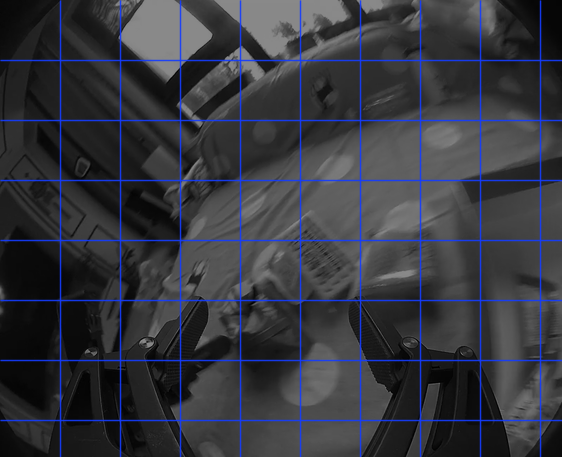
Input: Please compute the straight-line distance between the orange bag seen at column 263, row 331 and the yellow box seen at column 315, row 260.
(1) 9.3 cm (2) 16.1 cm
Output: (1) 9.3 cm
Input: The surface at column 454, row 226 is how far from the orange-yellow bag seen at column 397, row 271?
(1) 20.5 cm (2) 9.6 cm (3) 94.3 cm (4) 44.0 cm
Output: (2) 9.6 cm
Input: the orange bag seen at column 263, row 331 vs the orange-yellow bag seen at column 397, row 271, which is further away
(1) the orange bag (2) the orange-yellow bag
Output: (1) the orange bag
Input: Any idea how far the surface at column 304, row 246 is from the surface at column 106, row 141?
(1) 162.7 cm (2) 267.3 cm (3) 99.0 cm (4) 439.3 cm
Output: (1) 162.7 cm
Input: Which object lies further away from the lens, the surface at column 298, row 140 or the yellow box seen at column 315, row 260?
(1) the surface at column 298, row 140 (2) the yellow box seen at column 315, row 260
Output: (1) the surface at column 298, row 140
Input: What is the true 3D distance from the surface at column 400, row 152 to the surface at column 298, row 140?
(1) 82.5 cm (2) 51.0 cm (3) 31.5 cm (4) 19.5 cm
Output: (3) 31.5 cm
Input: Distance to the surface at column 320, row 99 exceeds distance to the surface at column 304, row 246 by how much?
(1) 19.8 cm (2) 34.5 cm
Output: (1) 19.8 cm
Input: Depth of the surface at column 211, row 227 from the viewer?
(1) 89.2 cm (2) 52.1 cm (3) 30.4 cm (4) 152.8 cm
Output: (2) 52.1 cm
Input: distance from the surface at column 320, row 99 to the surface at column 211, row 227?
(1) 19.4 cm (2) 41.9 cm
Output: (2) 41.9 cm
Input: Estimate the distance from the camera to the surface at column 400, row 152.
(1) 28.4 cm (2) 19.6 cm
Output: (1) 28.4 cm
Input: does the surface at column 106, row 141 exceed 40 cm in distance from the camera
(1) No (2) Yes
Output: (2) Yes
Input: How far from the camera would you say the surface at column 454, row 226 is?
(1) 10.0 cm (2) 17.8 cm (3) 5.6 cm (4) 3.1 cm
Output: (2) 17.8 cm
